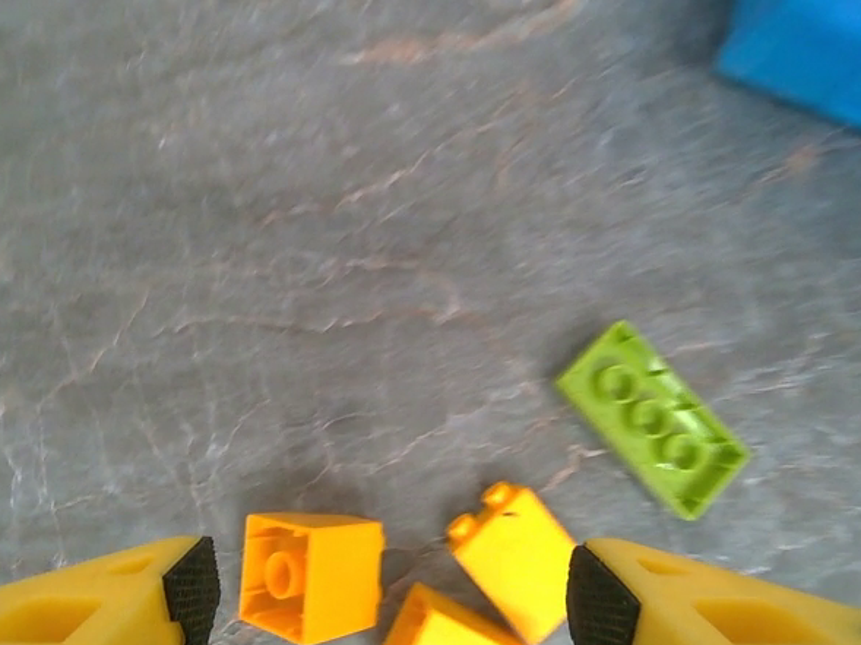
Input: Which direction, left or right, must x grow across the image so that the orange lego at column 310, row 584 gets a smaller x than the green brick at column 683, row 454?
Output: right
Input: Turn this photo 90° to the right: does the green brick at column 683, row 454 end up below or above the orange lego at column 310, row 584?
Output: below
